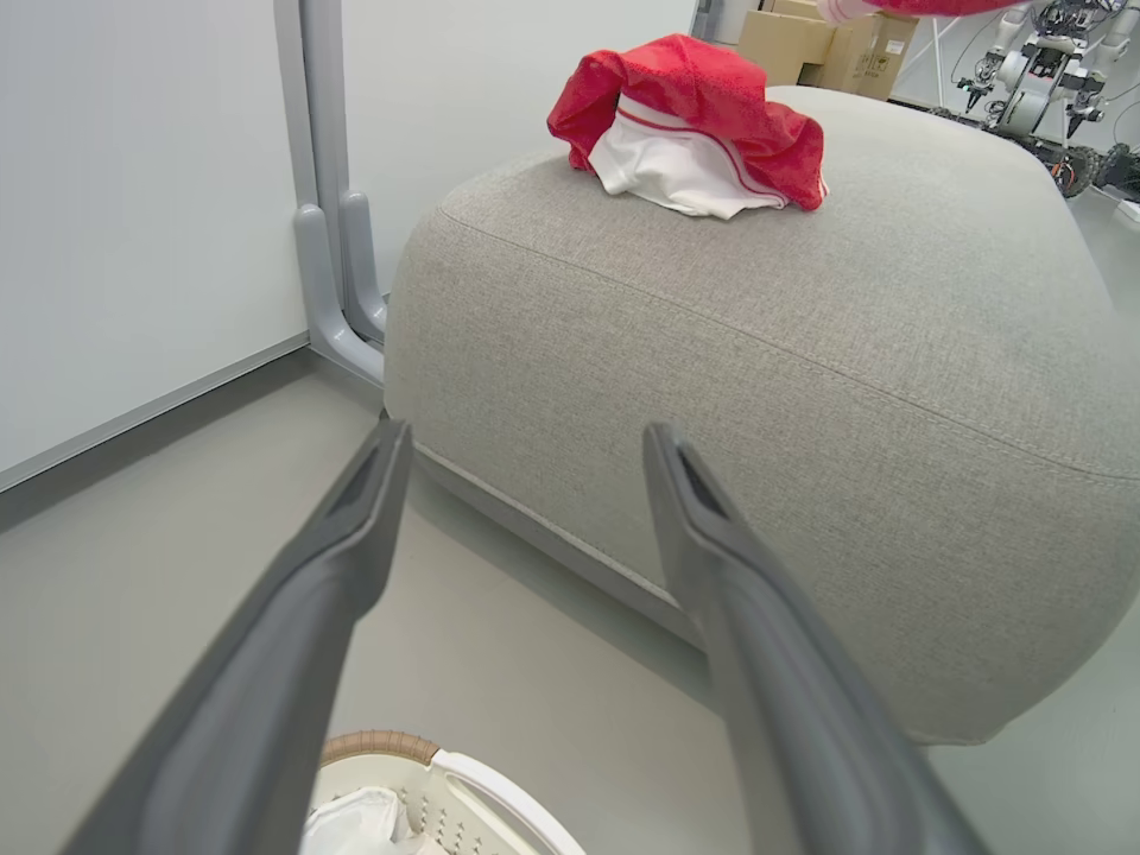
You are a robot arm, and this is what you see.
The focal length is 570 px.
hey which is further back, the clothing at (x=714, y=150) or the basket at (x=371, y=758)
Answer: The clothing.
Compute the real length of the clothing at (x=714, y=150).
Answer: Approx. 19.4 cm.
For this image, determine the depth of the grey seat at (x=872, y=342).
Answer: Approx. 33.5 cm.
